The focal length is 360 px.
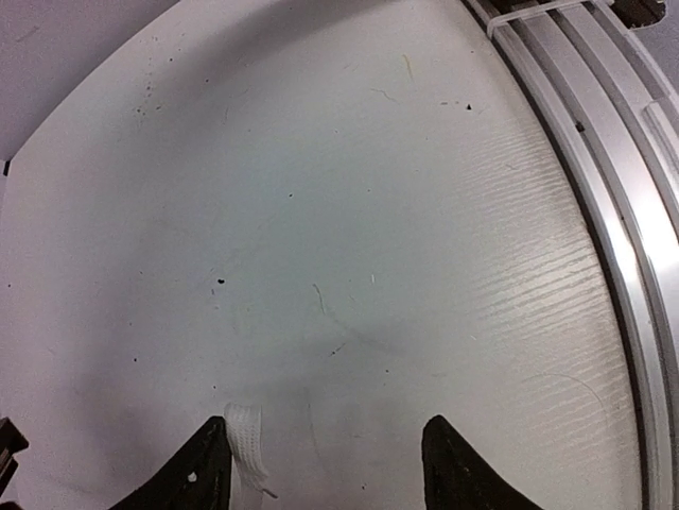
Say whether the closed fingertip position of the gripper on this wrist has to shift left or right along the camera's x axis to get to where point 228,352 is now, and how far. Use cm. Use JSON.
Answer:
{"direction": "left", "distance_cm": 6.3}

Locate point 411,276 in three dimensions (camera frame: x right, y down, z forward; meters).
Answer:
(0.041, 0.014, 0.181)

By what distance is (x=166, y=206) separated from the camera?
25.8 centimetres

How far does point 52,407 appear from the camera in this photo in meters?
0.281

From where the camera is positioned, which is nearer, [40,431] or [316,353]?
[316,353]

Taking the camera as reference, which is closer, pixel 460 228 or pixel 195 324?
pixel 460 228

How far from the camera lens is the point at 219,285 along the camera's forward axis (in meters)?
0.224

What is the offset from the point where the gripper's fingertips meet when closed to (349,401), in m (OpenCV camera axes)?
(0.010, 0.028, 0.085)

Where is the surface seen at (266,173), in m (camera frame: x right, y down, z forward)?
(-0.041, -0.048, 0.227)

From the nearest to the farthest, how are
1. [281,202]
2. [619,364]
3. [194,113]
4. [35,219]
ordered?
[619,364]
[281,202]
[194,113]
[35,219]

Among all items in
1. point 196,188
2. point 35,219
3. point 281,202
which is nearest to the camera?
point 281,202

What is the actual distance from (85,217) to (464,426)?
36.5 cm

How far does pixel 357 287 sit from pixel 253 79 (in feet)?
0.585

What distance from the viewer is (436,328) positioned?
0.171m

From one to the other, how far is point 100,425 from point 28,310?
205 millimetres

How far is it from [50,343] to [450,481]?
0.401 metres

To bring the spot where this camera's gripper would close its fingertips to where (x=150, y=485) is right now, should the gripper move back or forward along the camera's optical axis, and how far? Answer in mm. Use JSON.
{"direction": "back", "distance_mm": 37}

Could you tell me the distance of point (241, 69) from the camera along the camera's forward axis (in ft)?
0.853

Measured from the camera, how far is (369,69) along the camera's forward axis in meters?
0.216

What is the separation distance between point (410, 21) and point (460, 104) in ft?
0.263

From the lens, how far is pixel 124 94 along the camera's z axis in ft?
1.068

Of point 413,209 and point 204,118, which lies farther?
point 204,118

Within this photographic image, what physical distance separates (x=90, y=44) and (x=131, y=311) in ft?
1.296

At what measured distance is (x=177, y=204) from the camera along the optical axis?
253 mm

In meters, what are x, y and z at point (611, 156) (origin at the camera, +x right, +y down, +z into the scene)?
(0.143, -0.047, 0.142)

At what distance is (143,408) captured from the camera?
23.0 centimetres

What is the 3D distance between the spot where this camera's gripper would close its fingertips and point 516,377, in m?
0.106
